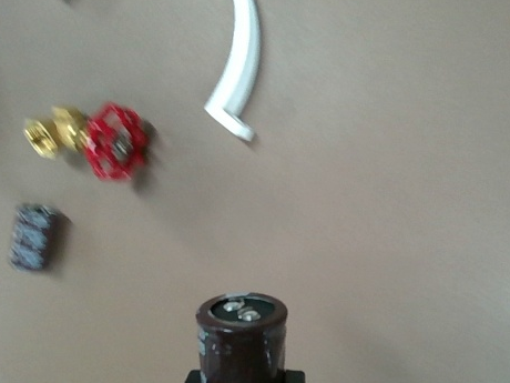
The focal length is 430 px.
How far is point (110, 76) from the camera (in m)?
0.312
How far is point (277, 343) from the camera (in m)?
0.136
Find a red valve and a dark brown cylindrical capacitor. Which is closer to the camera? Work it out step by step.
Red valve: pixel (116, 143), depth ≈ 28.1 cm
Dark brown cylindrical capacitor: pixel (242, 326), depth ≈ 12.9 cm
Depths: 12.9 < 28.1
Answer: dark brown cylindrical capacitor
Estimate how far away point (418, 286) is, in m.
0.289
